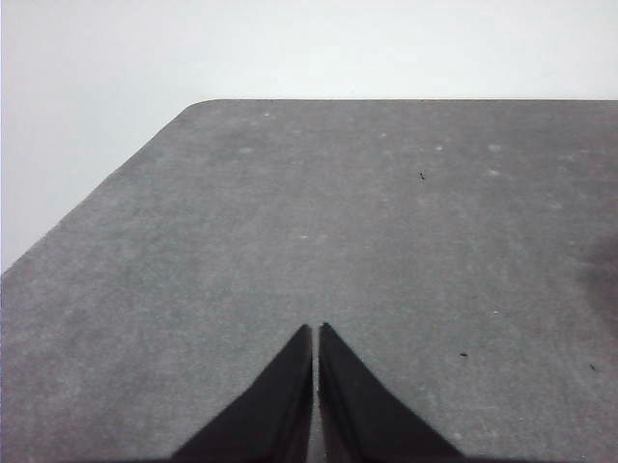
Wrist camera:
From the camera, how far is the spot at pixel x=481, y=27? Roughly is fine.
roughly 63 cm

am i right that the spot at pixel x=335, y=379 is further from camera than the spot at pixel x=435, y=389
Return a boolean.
false

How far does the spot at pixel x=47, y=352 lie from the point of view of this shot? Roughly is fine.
roughly 27 cm

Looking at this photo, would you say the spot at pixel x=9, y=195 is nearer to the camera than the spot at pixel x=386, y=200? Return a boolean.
false

